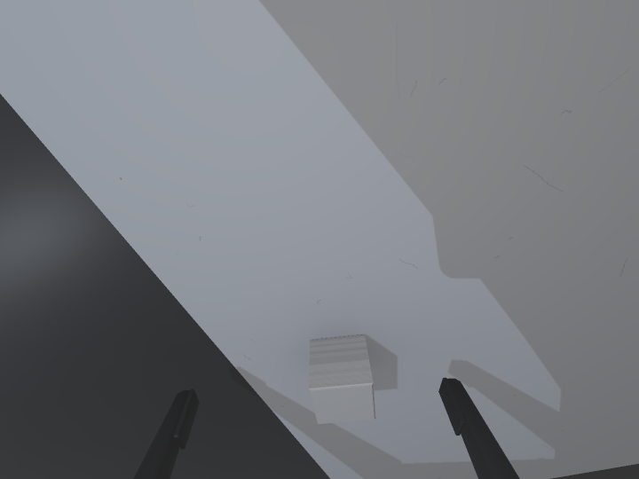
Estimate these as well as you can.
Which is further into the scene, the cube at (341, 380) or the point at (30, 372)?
The point at (30, 372)
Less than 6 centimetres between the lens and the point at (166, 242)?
No
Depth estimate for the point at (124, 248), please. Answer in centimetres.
11.3 centimetres
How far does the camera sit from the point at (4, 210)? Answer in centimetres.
10.4 centimetres
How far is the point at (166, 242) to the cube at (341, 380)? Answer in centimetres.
8.5 centimetres
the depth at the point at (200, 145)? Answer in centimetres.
9.3 centimetres
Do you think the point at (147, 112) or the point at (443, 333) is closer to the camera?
The point at (147, 112)
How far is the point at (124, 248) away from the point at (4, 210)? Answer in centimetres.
4.0 centimetres
